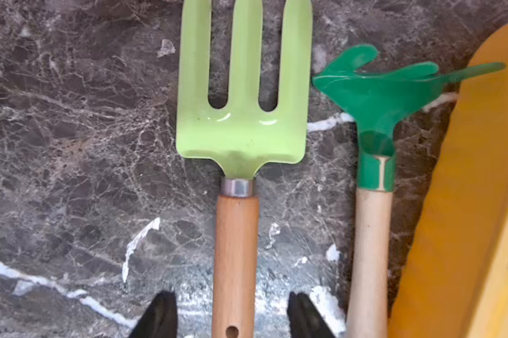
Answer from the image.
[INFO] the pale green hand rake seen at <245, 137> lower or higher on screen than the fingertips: higher
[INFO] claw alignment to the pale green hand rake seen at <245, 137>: 0.3 in right and 0.5 in up
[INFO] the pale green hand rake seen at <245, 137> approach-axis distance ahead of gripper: 3.3 in
